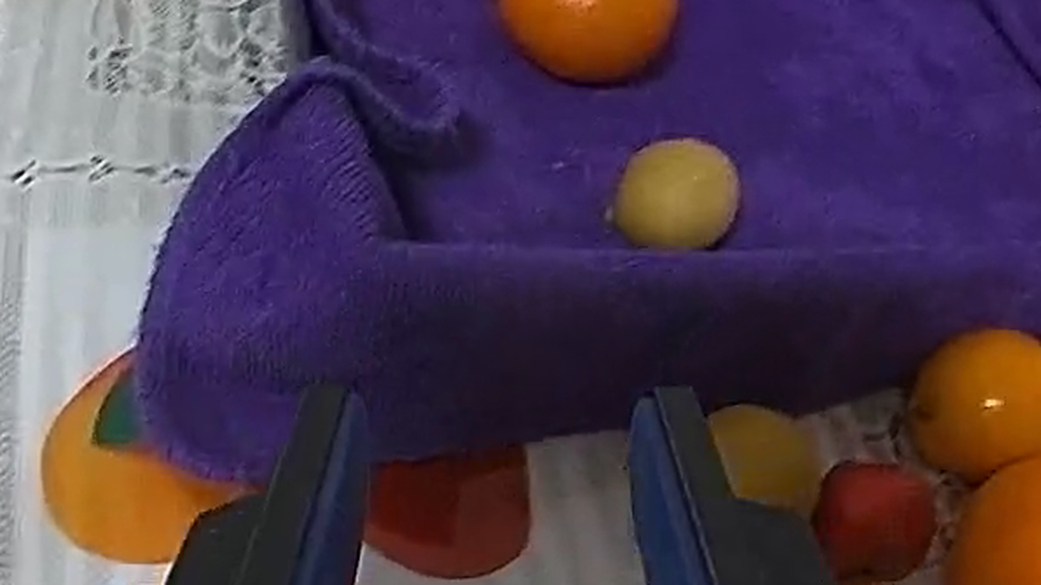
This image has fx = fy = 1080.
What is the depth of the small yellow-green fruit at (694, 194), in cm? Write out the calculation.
Physical span: about 2.5 cm
Edges: (615, 194), (741, 194)
Span in the image = 741 - 615 = 126 px
Distance from the camera = focal length * physical span / span in the image = 1080 * 2.5 / 126 = 21.4 cm
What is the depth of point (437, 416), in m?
0.171
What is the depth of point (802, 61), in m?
0.281
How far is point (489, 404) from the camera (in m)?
0.175
